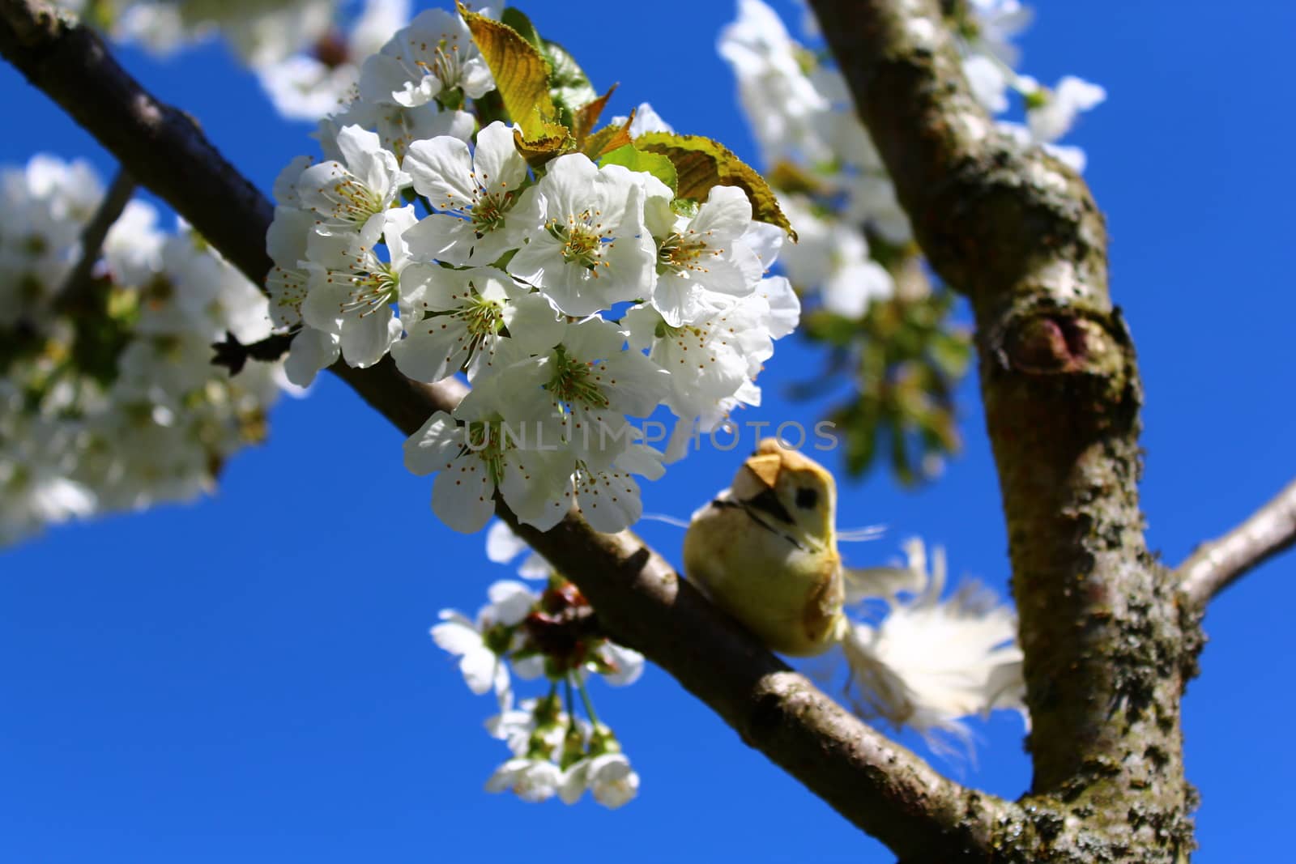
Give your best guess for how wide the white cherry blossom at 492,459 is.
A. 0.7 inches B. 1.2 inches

B. 1.2 inches

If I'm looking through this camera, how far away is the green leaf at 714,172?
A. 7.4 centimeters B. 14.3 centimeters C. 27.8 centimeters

C. 27.8 centimeters

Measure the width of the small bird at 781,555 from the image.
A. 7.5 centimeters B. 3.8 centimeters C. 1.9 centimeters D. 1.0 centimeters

B. 3.8 centimeters

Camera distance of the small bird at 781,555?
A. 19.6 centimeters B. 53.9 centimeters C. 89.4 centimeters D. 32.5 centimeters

D. 32.5 centimeters

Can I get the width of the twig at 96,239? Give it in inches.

0.3 inches

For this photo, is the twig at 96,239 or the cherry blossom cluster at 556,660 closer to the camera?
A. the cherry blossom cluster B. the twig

A. the cherry blossom cluster

